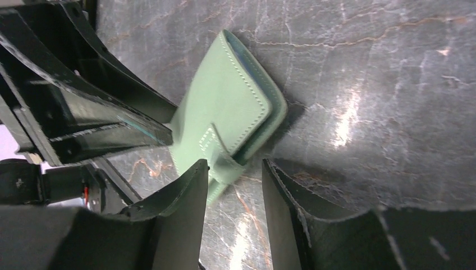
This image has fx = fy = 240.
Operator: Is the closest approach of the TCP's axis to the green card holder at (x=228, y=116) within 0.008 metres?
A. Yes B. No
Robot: B. No
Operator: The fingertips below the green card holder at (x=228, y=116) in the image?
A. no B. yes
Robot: B. yes
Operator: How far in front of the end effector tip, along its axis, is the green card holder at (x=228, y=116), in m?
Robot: 0.021 metres
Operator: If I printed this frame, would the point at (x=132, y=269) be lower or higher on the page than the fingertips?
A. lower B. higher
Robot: A. lower
